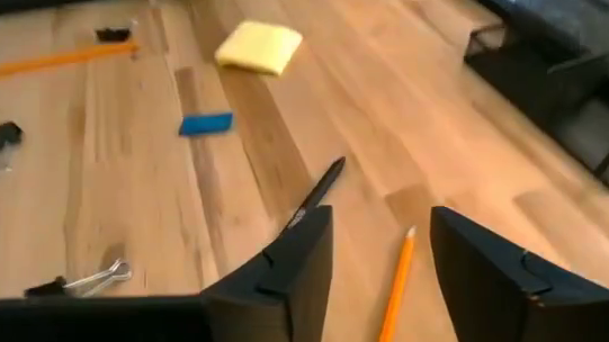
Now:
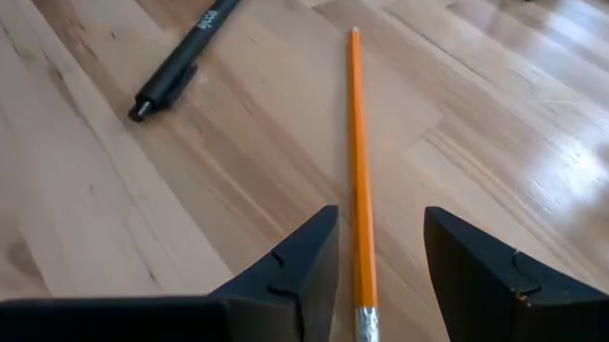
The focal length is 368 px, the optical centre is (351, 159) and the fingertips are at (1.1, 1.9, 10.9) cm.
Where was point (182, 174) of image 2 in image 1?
out of view
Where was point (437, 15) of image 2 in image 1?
[501, 209]
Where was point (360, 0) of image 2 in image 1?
[429, 187]
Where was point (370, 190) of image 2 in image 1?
out of view
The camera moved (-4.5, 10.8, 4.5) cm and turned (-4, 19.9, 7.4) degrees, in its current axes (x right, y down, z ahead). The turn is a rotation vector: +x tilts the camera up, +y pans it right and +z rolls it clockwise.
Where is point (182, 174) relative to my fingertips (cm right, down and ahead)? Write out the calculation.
Same point in image 1: out of view, so can't triangulate
Depth by eye ~ 13.6 cm
Right of the camera = (x - centre x) * depth / focal length = (182 - 351) * 13.6 / 368 = -6.2 cm
Down from the camera = (y - centre y) * depth / focal length = (174 - 159) * 13.6 / 368 = 0.6 cm
From the fingertips = (right, down, depth) - fingertips = (-6.2, 0.6, 13.6) - (1.1, 1.9, 10.9) = (-7.3, -1.3, 2.7) cm
Would closing now pinch that exact spot? no
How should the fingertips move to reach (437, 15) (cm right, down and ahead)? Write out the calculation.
Same point in image 1: (501, 209)
Lens distortion: small
With the camera's turn undone = (501, 209) rotated by (4, -19.9, -7.4) degrees = (369, 170)
Shift in y = 170 - 15 = 155 px
Pixels from centre = 170 - 159 = 11 px
Depth = (focal length * move down - pixels from centre * move ahead) / shift = (368 * 10.8 - 11 * 4.5) / 155 = (3974.4 - 49.5) / 155 = 3924.9 / 155 = 25.3 cm
Right of the camera = (x - centre x) * depth / focal length = (437 - 351) * 25.3 / 368 = 5.9 cm
Down from the camera = (y - centre y) * depth / focal length = (15 - 159) * 25.3 / 368 = -9.9 cm
From the fingertips = (right, down, depth) - fingertips = (5.9, -9.9, 25.3) - (1.1, 1.9, 10.9) = (4.8, -11.8, 14.4) cm
Would closing now pinch that exact spot? no
